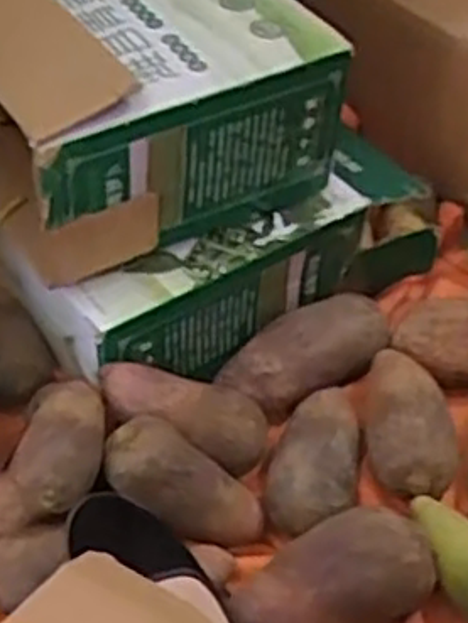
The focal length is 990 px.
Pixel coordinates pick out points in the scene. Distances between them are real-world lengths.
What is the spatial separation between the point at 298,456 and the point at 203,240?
0.198 m

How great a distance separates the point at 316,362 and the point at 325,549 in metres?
0.195

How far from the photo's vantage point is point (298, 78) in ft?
2.547

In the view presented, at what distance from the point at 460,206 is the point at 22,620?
796mm

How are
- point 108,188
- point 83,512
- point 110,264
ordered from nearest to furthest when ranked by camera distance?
point 83,512 → point 108,188 → point 110,264

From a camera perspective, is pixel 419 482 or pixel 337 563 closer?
pixel 337 563

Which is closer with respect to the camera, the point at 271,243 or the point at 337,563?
the point at 337,563

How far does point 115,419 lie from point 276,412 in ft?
0.523

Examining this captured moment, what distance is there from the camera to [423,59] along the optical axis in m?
1.107

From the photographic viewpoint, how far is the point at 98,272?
0.803 m

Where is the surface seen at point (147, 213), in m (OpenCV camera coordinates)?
(-0.066, -0.074, 0.763)

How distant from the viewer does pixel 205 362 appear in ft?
2.871

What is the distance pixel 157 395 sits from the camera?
0.781m

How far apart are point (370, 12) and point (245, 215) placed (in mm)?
379

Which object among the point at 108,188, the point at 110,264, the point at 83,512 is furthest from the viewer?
the point at 110,264

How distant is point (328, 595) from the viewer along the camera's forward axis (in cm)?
68.6

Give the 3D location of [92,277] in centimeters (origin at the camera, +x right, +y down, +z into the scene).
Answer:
(-11.5, -2.7, 80.0)

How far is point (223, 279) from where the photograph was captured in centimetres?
81.7

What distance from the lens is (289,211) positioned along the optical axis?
86.0 centimetres

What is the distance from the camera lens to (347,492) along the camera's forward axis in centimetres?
77.2

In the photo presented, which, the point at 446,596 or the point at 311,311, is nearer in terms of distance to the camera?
the point at 446,596

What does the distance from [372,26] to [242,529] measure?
0.624 m

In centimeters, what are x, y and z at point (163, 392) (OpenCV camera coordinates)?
(-5.6, 6.5, 78.2)
